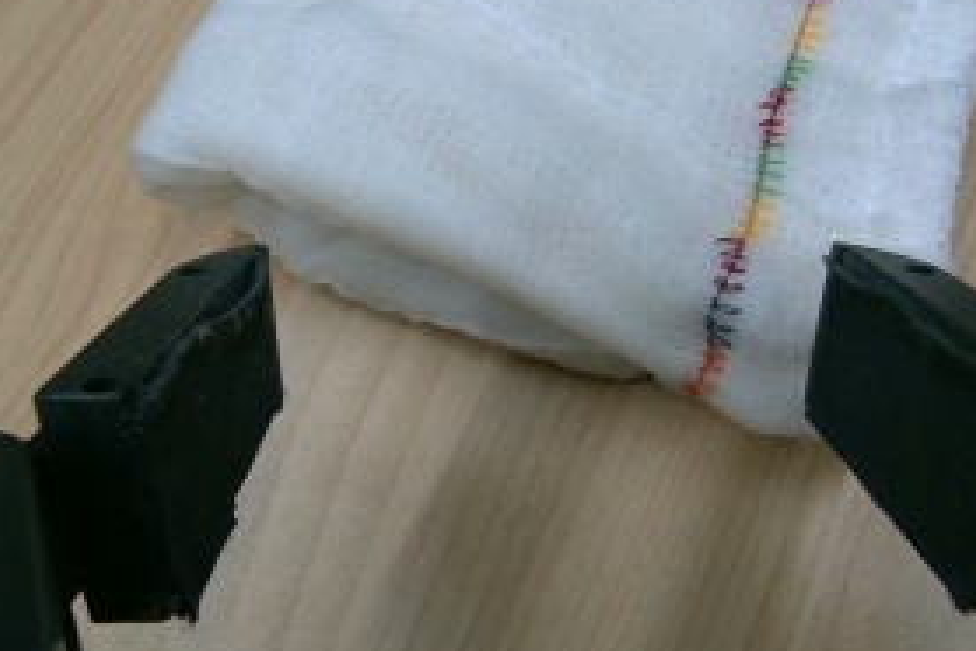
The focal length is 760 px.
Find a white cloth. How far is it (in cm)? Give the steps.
Pixel: (550, 110)
Endpoints: (138, 162), (956, 162)
Apparent span = 956 − 138 = 818 px
True span ≈ 13.5 cm
Depth = focal length × true span ÷ apparent span = 760 × 13.5 ÷ 818 = 12.5 cm
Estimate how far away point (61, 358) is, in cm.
14.8
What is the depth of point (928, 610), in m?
0.11
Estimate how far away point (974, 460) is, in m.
0.07
